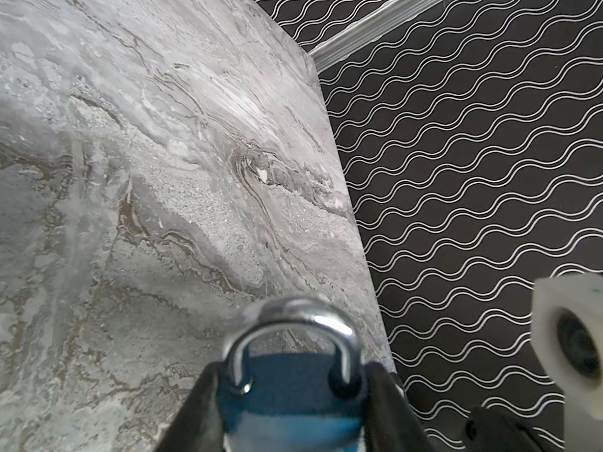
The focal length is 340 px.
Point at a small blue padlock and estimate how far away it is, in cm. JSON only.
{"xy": [291, 398], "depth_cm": 8.0}
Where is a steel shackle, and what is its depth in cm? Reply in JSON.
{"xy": [328, 317], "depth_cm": 7.2}
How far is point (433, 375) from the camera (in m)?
0.603
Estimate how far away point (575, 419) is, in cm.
12.3
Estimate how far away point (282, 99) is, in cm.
55.1
